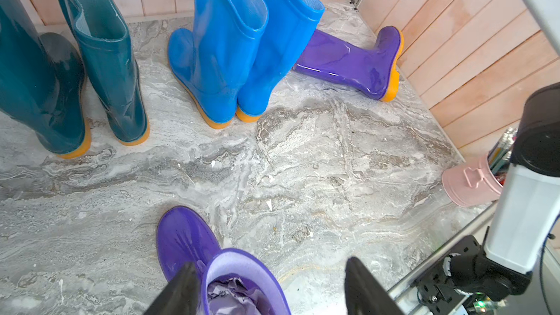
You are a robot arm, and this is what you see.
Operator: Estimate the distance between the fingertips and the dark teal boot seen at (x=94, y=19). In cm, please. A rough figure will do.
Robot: 27 cm
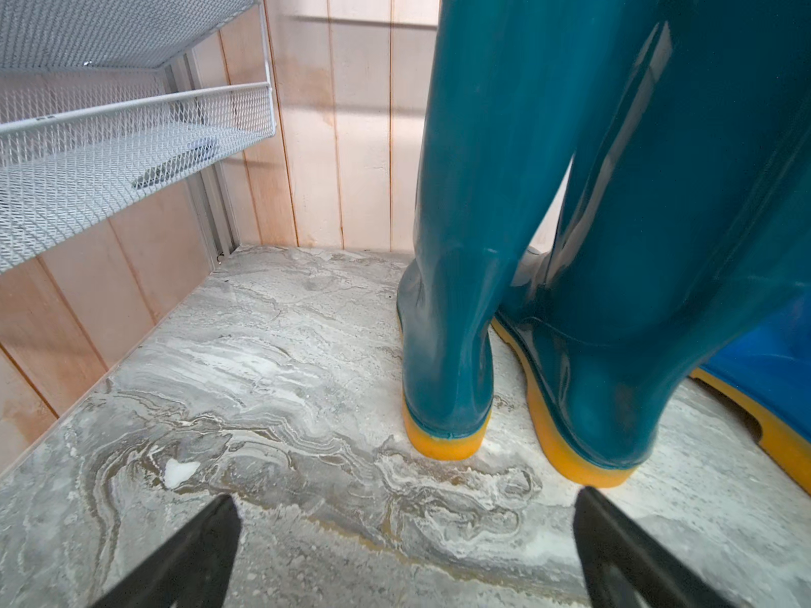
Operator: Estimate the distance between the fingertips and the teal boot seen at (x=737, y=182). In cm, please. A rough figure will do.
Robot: 14 cm
